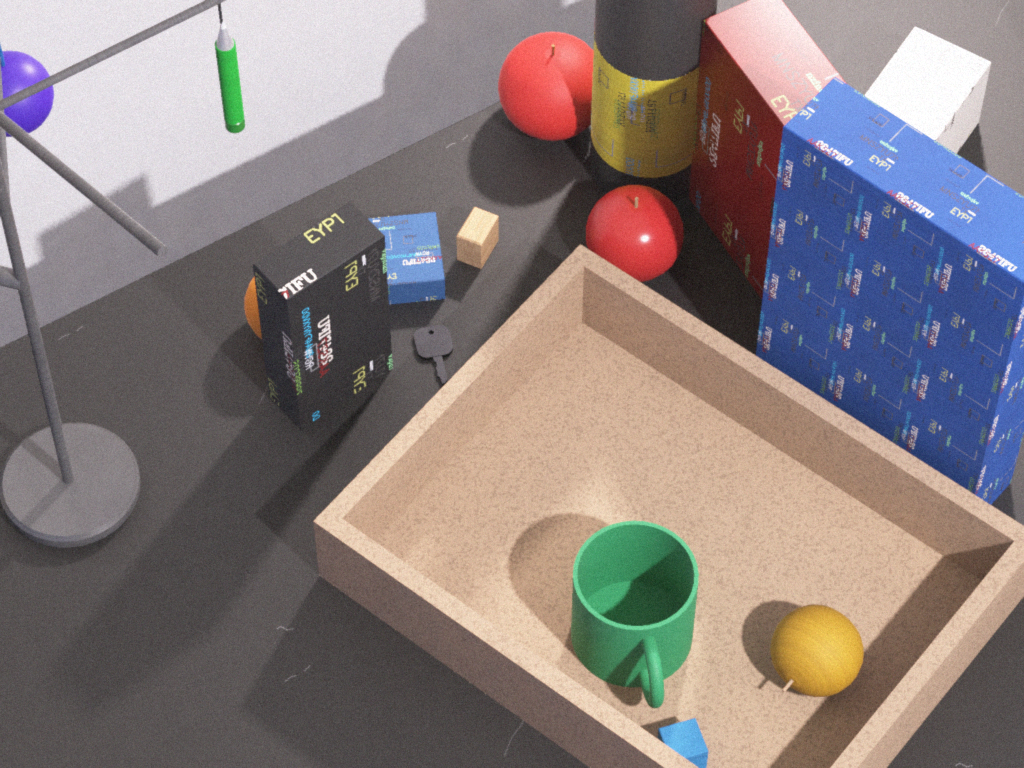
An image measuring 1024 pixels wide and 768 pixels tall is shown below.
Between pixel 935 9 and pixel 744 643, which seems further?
pixel 935 9

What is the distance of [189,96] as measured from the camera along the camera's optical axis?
2435mm

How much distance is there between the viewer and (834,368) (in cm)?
212.8

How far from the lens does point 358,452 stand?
219.4 cm

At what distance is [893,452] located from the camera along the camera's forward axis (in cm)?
210.6

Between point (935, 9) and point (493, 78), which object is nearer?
point (935, 9)

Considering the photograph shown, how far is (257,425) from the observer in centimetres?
220.7

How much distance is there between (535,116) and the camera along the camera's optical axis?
230.3 cm

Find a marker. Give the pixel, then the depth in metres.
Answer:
(229, 81), 1.879 metres

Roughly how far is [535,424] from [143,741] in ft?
1.22

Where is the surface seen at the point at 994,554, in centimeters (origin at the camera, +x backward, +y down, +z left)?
(-209.6, 11.8, -33.5)

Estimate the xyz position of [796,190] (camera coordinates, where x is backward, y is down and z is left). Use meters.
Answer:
(-2.009, -0.129, -0.189)

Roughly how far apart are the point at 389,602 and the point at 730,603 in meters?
0.24

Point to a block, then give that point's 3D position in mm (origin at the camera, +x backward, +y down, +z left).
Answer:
(477,237), at (-2261, -110, 26)

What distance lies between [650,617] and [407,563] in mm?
177

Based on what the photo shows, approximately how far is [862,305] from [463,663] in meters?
0.37

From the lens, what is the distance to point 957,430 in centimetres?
207.1

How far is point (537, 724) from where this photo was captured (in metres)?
2.06

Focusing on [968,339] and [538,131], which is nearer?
[968,339]
